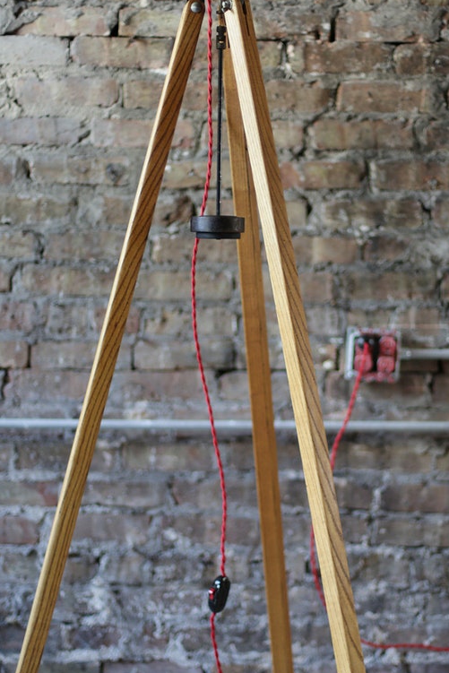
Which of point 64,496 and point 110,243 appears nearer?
point 64,496

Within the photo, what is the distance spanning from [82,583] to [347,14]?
1.36 m

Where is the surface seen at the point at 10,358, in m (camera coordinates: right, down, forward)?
(-0.46, 0.05, 1.86)

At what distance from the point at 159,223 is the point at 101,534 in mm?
691

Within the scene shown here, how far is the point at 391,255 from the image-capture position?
1.82 m

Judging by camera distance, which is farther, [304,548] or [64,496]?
[304,548]

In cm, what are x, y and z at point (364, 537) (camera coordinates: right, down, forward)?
(31, 44, 183)

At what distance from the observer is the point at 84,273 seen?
6.06ft

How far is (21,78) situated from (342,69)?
0.69 metres

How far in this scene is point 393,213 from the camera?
1819mm

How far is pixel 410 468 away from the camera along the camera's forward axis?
1826mm

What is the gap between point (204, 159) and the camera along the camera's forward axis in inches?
72.0

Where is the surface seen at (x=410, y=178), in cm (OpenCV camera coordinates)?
(40, -34, 181)

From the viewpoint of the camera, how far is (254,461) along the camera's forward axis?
5.82ft

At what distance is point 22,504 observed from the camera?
73.3 inches

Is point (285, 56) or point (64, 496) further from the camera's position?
point (285, 56)

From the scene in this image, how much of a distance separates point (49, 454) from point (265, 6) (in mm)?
1068

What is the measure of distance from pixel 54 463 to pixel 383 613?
80 cm

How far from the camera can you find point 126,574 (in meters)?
1.85

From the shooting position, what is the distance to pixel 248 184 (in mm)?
1502

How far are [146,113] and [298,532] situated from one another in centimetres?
97
